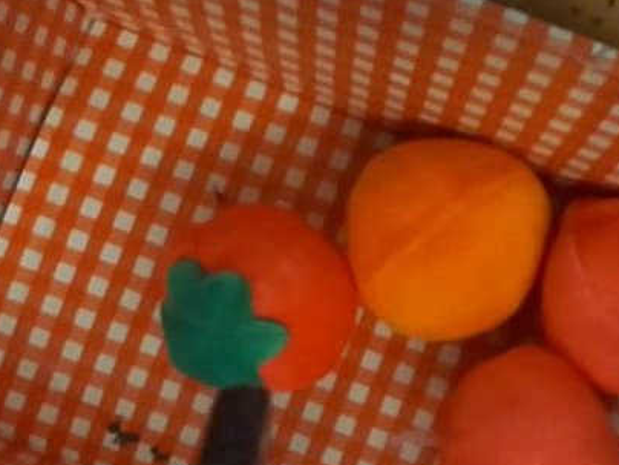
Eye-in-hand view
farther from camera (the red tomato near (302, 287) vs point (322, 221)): point (322, 221)
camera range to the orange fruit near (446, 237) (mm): 300
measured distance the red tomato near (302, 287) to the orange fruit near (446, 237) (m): 0.041
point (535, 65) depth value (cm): 26.0
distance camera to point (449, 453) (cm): 30.2
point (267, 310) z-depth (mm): 290
